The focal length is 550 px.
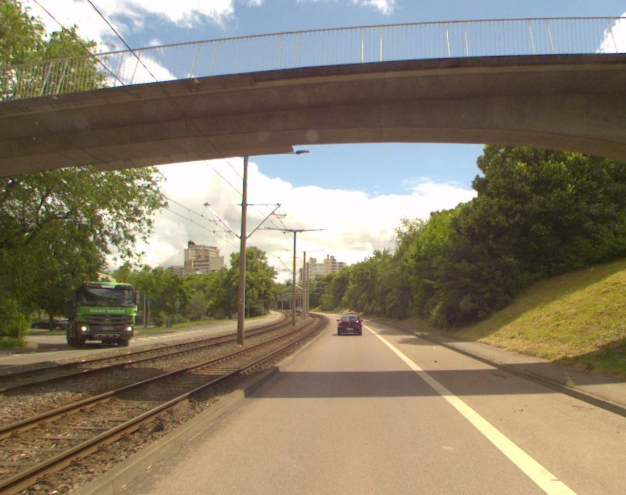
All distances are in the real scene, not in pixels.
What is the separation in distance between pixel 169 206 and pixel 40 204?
595 centimetres

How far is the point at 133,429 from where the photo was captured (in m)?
7.94

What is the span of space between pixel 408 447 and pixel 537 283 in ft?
88.2

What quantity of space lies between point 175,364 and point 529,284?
21658 millimetres

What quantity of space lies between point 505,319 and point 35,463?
79.4 feet

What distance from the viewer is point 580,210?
1147 inches

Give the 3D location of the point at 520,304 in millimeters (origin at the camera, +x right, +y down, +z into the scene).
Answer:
(11074, 3018, 28396)

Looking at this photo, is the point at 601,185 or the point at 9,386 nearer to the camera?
the point at 9,386

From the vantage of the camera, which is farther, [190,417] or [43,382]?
[43,382]

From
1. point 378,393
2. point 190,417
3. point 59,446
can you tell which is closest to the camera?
point 59,446

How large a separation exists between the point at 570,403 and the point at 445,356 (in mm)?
10646

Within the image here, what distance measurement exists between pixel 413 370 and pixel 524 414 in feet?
23.6

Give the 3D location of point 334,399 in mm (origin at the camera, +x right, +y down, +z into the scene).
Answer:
(420, 2786, 9983)

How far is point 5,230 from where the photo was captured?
86.1ft

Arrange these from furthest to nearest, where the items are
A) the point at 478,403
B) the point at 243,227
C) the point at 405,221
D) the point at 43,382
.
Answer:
the point at 405,221
the point at 243,227
the point at 43,382
the point at 478,403

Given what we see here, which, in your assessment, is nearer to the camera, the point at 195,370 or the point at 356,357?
the point at 195,370

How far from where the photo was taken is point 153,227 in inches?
1209

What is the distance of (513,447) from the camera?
19.8ft

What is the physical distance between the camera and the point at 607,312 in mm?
19978

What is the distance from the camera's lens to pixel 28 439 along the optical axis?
752cm

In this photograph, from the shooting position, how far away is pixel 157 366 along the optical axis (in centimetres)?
1689

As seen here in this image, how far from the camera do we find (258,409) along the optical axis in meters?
9.11

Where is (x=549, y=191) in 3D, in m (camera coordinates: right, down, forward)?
(14.29, -3.26, 32.76)
